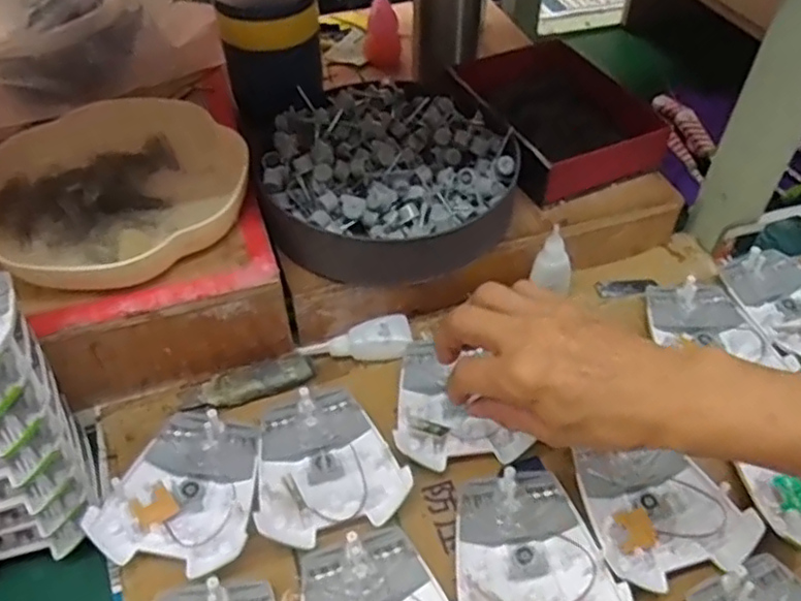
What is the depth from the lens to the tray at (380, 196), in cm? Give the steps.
Edge pixels: (253, 172), (520, 172)
Real span across the line of sight ≈ 22.7 cm
Apparent span = 520 - 253 = 267 px
Focal length ≈ 690 px
Distance = focal length · real span / apparent span = 690 · 22.7 / 267 = 58.7 cm
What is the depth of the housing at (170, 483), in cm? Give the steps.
Edge pixels: (82, 517), (250, 516)
Real span across the line of sight ≈ 11.3 cm
Apparent span = √((250 - 82)² + (517 - 516)²) = 168 px
Distance = focal length · real span / apparent span = 690 · 11.3 / 168 = 46.4 cm
